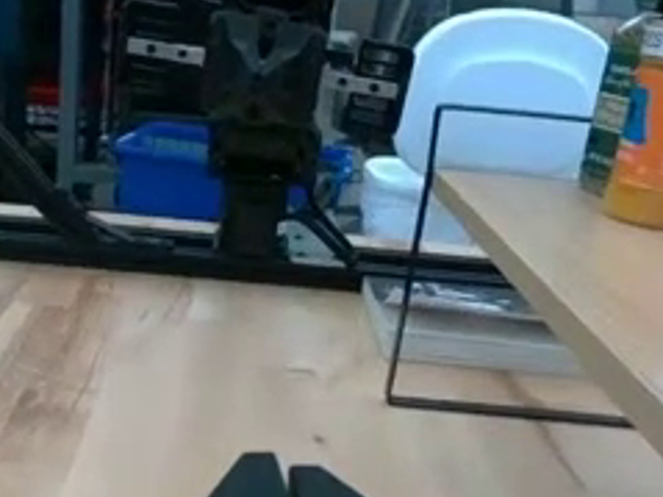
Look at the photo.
Prompt: Camera-wise, the point at [597, 45] or the point at [334, 348], which is closer?
Response: point at [334, 348]

Prompt: Given the point at [370, 306] and the point at [37, 31], return the one closer to the camera.
Response: point at [370, 306]

Prompt: At what distance from the camera does the point at [570, 134] appear in cm? Digits only.
Response: 54.0

Prompt: In three-dimensional space, how far apart are the point at [37, 34] and the point at [570, 134] in cm? Digits only.
Response: 245.6

